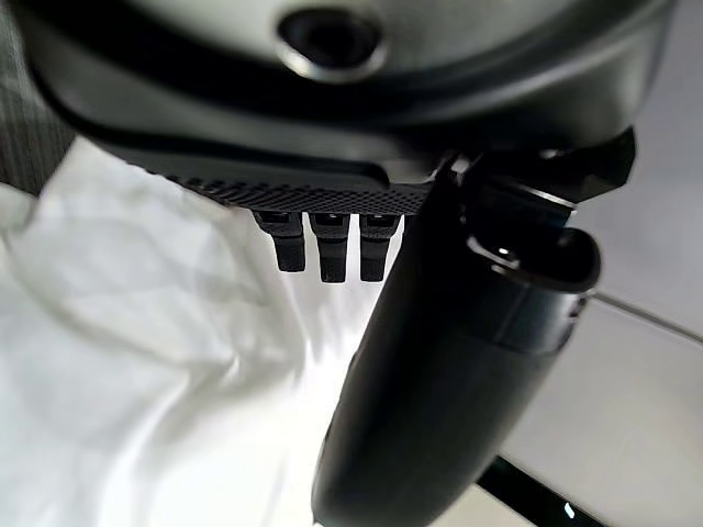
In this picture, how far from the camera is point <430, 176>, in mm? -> 68
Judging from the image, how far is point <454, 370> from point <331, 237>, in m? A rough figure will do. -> 0.12
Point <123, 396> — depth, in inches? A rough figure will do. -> 8
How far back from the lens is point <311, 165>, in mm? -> 64
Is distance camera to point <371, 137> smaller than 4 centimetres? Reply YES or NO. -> NO.
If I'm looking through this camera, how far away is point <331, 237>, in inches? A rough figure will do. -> 7
